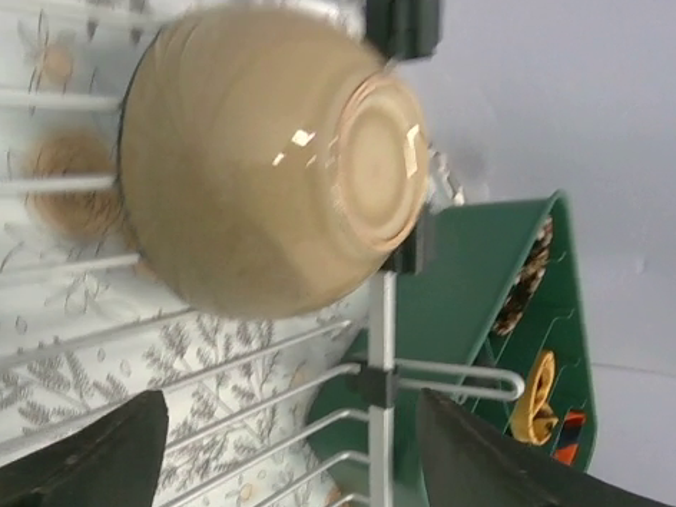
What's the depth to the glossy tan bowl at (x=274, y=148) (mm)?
147
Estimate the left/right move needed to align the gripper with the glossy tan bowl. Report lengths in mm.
4 to the left
